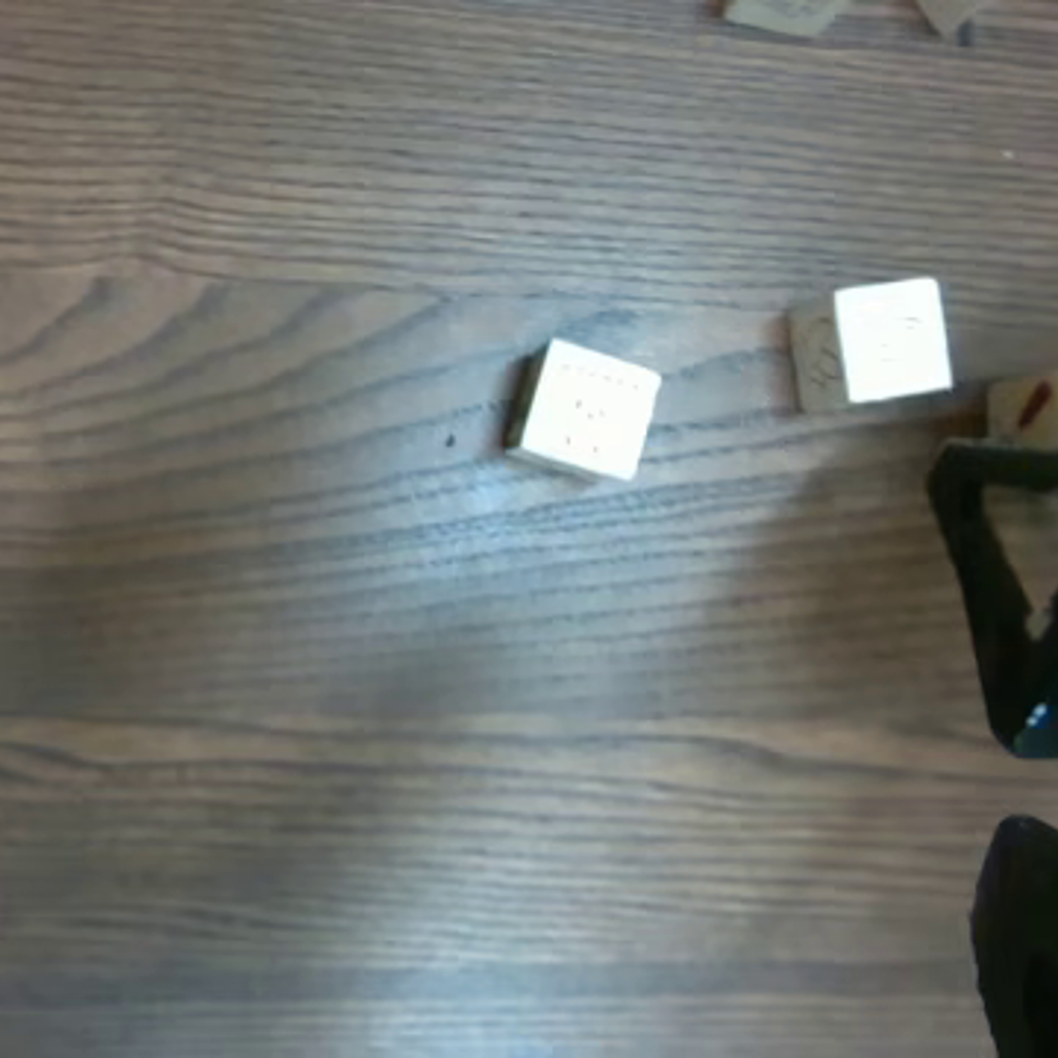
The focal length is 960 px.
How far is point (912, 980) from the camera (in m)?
0.292
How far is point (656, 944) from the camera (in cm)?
28.2
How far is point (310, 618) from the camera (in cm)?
26.9
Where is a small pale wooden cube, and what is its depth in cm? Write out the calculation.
Pixel: (874, 333)
Edge pixels: (861, 286), (877, 400)
Size in the image = √((877 − 861)² + (400 − 286)²) = 115 px
Real size ≈ 3.1 cm
Distance from the camera = focal length × real size ÷ size in the image = 960 × 3.1 ÷ 115 = 25.9 cm
